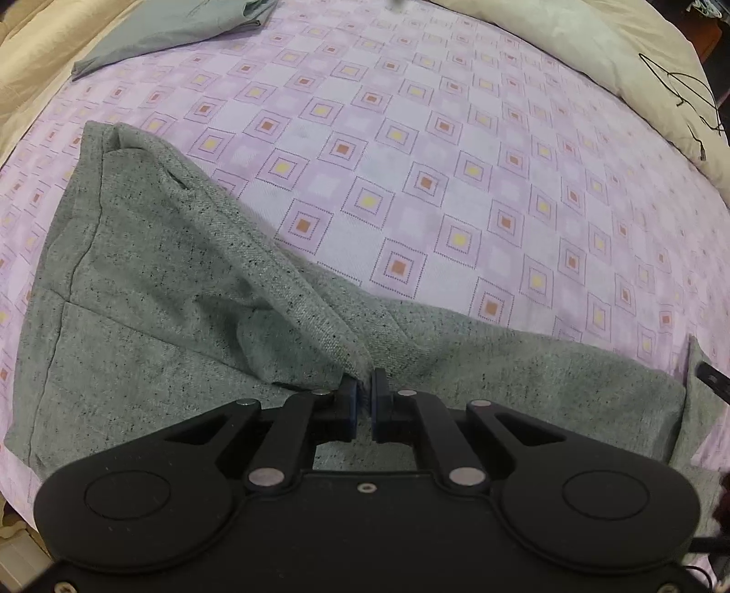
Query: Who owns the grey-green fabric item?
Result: The photo can't tell who owns it.
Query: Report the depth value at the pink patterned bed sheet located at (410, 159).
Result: 0.28 m
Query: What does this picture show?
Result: A black gripper is over a grey-green garment or cloth, with part of the fabric raised at its tips, on a pale purple sheet patterned with squares, with cream bedding at the edges.
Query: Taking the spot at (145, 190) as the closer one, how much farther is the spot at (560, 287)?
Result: 0.07 m
